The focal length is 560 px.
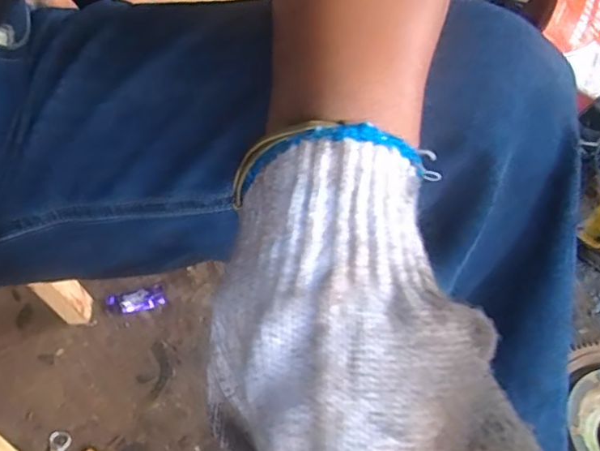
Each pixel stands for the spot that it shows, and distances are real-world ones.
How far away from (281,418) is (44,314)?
0.627 m

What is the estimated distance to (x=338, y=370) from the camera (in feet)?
0.370

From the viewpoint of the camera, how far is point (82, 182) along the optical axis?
303mm

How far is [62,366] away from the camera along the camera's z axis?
2.077 feet

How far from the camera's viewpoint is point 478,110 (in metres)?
0.239

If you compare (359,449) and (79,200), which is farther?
(79,200)

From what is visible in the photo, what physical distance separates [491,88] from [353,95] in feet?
0.320

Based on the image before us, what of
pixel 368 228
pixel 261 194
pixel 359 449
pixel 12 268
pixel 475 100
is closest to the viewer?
pixel 359 449

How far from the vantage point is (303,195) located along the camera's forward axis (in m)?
0.140

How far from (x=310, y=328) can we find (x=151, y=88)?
219 mm

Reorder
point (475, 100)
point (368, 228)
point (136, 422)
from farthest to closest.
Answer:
point (136, 422)
point (475, 100)
point (368, 228)

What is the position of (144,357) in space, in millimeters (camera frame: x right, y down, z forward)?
(-180, 152, 650)

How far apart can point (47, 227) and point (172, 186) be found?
86 millimetres

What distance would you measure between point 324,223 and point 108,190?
200 millimetres

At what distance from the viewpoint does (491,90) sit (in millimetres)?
237

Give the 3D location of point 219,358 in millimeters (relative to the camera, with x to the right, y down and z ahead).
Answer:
(-22, 36, 154)

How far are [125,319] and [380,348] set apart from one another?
61.1 cm

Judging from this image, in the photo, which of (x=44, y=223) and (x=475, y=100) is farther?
(x=44, y=223)

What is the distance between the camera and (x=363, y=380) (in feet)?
0.369

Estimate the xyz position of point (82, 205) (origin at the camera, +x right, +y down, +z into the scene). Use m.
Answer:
(-0.121, -0.011, 0.313)

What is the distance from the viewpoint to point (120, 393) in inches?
24.38

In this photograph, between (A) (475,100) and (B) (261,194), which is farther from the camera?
(A) (475,100)

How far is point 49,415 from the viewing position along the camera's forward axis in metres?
0.594
